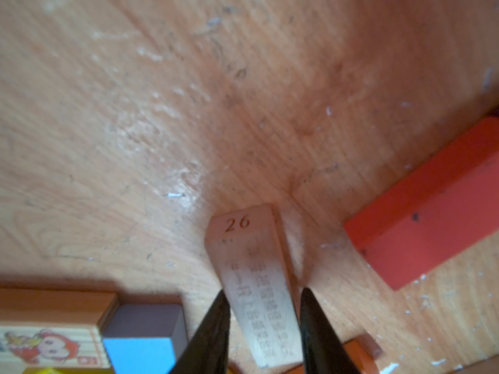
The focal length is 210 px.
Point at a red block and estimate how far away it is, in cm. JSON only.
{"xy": [484, 181], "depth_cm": 6.7}
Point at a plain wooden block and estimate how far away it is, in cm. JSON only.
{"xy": [240, 238], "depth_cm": 7.1}
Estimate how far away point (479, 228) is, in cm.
7.5
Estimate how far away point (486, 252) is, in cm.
9.8
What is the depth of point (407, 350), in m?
0.13
